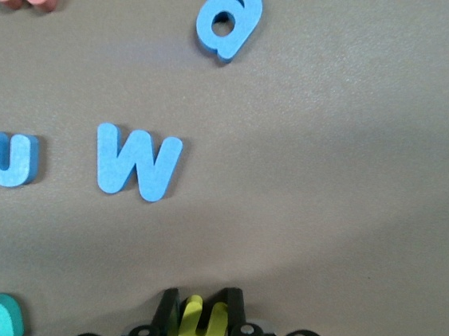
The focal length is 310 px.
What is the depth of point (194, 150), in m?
0.150
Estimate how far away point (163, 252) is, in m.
0.154
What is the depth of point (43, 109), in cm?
14.3
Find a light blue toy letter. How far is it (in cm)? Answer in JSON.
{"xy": [116, 162], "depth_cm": 14.1}
